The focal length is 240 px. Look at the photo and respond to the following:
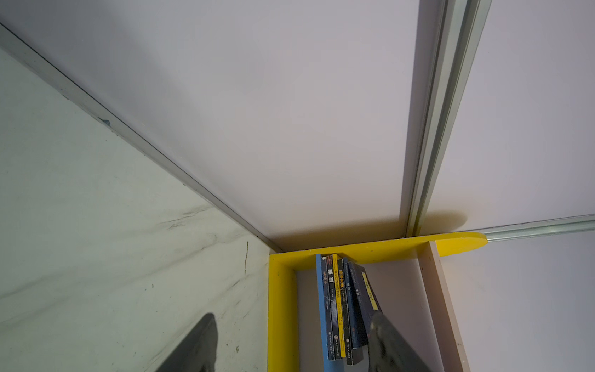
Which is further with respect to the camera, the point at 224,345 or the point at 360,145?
the point at 224,345

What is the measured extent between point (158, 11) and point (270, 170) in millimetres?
256

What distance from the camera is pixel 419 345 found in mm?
637

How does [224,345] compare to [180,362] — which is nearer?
[180,362]

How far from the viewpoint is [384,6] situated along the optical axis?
223mm

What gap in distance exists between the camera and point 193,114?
0.323 meters

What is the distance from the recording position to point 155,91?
293 mm

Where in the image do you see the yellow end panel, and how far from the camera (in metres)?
(282, 313), 0.654 metres

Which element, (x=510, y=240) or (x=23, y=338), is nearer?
(x=23, y=338)

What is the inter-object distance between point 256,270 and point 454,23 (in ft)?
1.759

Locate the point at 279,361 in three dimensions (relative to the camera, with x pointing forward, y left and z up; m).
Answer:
(0.590, 0.045, -0.410)

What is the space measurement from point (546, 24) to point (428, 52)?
4.03 inches

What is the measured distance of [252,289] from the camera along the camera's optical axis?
0.537 meters

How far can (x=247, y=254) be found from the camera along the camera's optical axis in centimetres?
54.2

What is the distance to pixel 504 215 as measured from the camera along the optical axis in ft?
1.981

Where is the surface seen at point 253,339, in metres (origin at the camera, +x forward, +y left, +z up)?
(0.505, 0.095, -0.307)

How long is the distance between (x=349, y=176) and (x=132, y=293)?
1.201ft

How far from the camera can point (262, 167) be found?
1.389 ft
